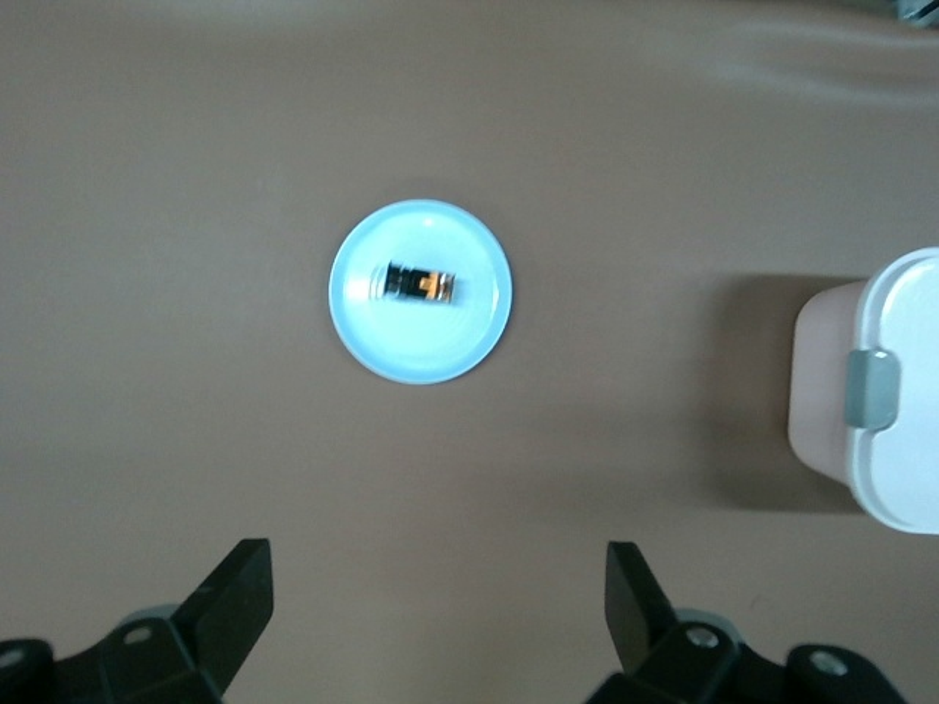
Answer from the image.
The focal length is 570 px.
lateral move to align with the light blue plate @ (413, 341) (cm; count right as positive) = -5.4
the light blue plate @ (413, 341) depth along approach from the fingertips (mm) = 437
